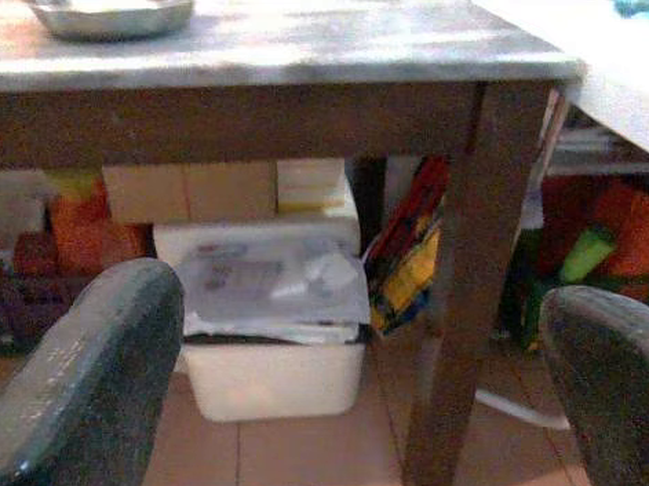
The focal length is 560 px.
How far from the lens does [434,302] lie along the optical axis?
0.681 m

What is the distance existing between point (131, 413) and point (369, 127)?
1.501 feet

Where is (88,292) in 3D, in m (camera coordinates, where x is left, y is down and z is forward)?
(0.035, 0.007, 0.084)

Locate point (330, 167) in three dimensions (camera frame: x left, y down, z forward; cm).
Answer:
(-1.1, -14.3, 107.2)

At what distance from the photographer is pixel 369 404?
3.456 feet

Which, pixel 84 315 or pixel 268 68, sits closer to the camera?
pixel 84 315

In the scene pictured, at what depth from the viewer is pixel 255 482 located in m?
0.918

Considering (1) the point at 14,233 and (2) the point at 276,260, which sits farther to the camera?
(1) the point at 14,233

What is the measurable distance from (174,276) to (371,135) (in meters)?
0.437

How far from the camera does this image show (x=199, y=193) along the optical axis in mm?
1016

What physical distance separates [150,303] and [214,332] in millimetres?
813

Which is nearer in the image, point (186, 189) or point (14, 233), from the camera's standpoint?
point (186, 189)

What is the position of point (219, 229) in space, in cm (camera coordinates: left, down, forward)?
(19.1, -2.4, 103.1)

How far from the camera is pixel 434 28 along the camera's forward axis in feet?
1.802

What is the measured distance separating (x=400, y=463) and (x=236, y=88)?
0.721 metres

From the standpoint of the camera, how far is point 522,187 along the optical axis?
1.826 ft

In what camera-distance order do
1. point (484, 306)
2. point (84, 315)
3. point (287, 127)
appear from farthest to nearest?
point (484, 306) > point (287, 127) > point (84, 315)

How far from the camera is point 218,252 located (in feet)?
3.320

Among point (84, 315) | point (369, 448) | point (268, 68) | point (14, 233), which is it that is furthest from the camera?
point (14, 233)

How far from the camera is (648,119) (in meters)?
0.409

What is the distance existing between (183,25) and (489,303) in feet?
1.425

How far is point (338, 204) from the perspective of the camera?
43.96 inches
